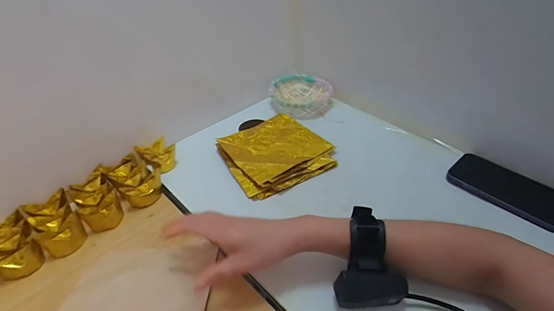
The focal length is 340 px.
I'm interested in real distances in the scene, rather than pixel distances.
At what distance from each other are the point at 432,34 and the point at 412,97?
16.7 centimetres

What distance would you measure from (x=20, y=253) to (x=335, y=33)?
55.2cm

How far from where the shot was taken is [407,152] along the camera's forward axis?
580 millimetres

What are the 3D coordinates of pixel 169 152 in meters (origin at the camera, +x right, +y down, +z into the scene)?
(-0.178, -0.005, 0.564)

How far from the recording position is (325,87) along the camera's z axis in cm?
69.7

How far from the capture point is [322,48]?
62.4 centimetres

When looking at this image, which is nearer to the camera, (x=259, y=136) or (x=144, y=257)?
(x=144, y=257)

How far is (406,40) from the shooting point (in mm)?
400

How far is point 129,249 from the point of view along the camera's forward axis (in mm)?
434

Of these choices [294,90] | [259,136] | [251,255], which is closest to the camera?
[251,255]

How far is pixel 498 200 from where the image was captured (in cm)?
45.2

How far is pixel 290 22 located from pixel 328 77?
0.451 ft

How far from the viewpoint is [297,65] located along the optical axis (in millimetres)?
744

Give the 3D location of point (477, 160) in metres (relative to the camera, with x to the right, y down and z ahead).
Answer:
(0.302, 0.008, 0.512)

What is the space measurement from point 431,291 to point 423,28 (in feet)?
0.91

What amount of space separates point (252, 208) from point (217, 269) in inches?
5.95

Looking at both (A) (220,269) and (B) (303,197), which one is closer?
(A) (220,269)

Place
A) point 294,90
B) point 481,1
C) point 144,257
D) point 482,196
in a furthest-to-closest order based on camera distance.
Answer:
point 294,90, point 482,196, point 144,257, point 481,1

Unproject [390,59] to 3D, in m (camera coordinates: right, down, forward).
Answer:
(0.155, -0.131, 0.465)

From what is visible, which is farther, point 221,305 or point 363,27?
point 363,27

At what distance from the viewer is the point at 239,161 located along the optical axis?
540mm

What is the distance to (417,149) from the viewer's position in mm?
573

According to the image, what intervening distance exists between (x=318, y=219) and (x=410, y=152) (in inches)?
11.37
